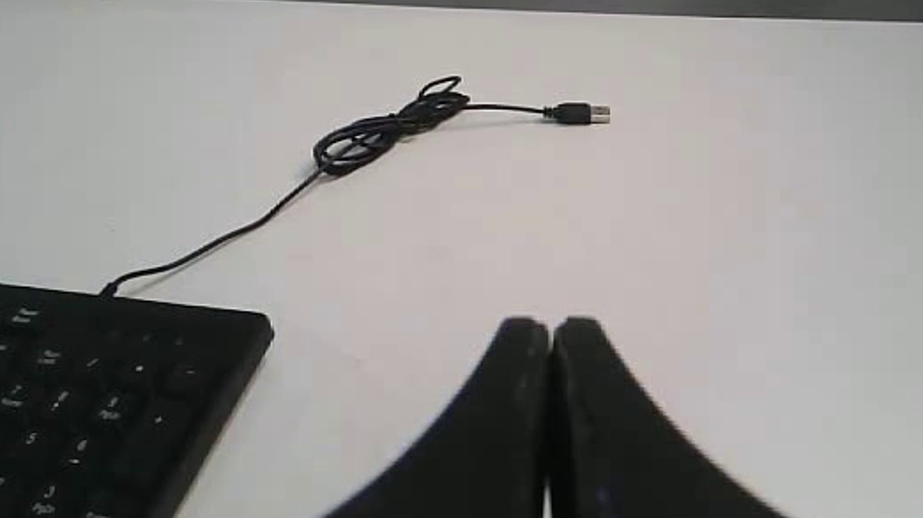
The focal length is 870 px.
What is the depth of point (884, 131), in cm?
52.6
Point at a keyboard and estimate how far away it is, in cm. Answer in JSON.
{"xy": [105, 395], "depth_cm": 32.5}
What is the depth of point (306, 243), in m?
0.436
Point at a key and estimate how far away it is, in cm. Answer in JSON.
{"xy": [156, 437], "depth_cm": 30.9}
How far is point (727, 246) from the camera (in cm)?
43.2
